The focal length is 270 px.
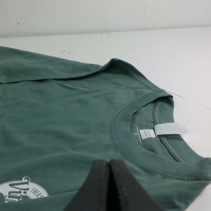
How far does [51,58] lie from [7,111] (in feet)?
0.610

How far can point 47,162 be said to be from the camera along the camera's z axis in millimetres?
333

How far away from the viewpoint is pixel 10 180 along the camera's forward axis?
31.3 centimetres

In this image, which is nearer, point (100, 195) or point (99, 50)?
point (100, 195)

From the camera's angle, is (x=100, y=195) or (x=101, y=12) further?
(x=101, y=12)

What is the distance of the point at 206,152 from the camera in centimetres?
34.9

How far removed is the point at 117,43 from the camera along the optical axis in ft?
2.248

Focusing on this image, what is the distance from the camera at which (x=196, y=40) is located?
2.260ft

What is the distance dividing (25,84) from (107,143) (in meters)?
0.234

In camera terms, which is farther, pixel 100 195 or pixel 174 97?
pixel 174 97

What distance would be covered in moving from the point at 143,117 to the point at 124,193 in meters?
0.327

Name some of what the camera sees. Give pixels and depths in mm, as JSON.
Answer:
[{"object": "round white logo", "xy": [12, 193], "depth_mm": 297}, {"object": "white neck label", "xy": [171, 128], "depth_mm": 382}]

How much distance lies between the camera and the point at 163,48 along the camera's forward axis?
649 millimetres

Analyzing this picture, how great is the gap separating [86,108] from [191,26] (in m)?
0.504

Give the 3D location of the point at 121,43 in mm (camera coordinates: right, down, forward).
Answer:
(40, -162, 693)

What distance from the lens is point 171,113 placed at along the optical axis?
1.376 feet

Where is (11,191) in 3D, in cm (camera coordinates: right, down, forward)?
(-10.7, 9.7, 30.0)

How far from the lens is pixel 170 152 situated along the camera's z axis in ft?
1.124
